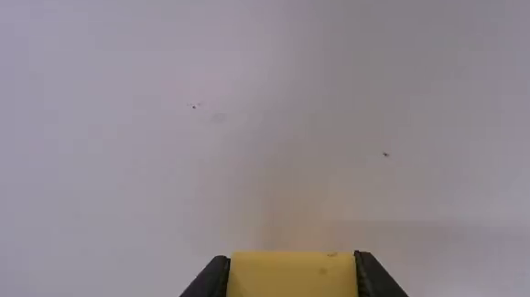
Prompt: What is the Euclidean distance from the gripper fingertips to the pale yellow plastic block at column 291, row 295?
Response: 11 mm

